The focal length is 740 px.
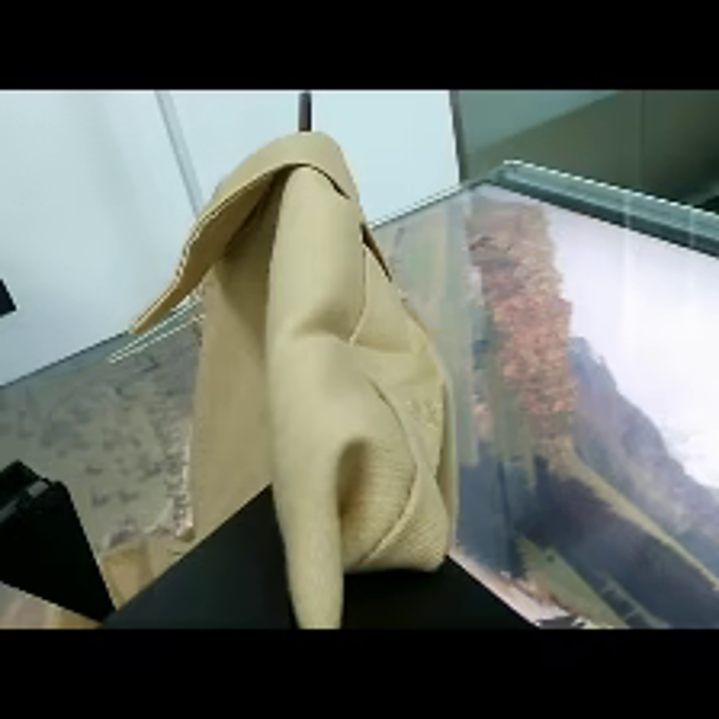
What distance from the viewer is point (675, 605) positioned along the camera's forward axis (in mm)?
519

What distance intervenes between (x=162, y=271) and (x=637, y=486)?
2.378 ft

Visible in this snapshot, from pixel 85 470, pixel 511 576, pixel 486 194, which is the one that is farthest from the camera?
pixel 486 194

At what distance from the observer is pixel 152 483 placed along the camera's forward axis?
30.54 inches

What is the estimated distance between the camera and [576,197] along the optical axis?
1.01m

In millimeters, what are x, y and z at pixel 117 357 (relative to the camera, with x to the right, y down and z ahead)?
(-269, -54, 1017)

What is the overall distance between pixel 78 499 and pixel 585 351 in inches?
21.79

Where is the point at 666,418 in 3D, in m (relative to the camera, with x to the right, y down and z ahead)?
(0.321, 0.020, 0.667)

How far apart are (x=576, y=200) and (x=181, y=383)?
592 millimetres

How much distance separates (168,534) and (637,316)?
0.55m

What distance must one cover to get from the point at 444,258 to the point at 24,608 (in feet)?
2.23

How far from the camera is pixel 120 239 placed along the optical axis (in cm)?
103.7

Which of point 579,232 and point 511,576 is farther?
point 579,232

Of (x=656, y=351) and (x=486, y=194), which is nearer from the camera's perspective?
(x=656, y=351)

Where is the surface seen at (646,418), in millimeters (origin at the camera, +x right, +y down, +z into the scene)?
(306, 20, 672)

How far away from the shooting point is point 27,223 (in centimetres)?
98.3

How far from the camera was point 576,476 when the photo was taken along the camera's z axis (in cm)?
63.4

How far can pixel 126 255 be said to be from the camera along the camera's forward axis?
1050mm

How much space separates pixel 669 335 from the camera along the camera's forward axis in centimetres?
76.3

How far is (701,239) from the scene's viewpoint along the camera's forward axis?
2.969 ft

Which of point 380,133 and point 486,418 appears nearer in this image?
point 486,418

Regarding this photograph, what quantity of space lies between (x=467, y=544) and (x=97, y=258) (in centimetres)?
68.7

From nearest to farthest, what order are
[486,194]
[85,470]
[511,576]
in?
[511,576] < [85,470] < [486,194]
